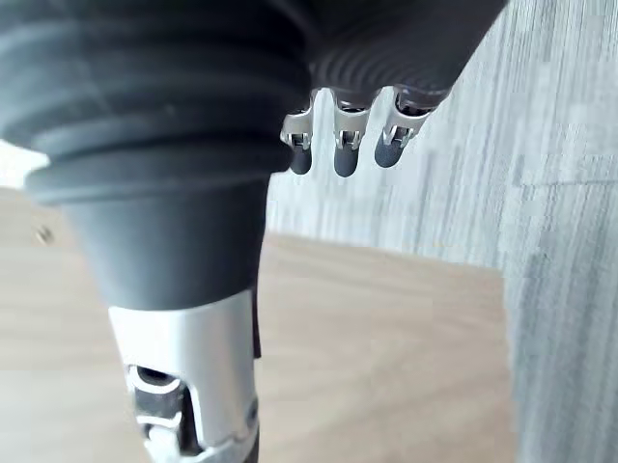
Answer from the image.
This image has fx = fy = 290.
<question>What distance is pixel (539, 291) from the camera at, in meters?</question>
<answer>About 0.551 m.</answer>
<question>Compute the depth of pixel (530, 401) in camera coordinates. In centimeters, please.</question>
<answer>About 54.3 cm.</answer>
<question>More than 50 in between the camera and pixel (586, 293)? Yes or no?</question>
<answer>No.</answer>
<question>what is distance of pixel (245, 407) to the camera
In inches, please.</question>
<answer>About 2.7 in.</answer>
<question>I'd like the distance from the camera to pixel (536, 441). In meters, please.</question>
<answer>About 0.528 m.</answer>
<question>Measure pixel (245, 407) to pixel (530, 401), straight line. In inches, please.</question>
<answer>About 27.7 in.</answer>
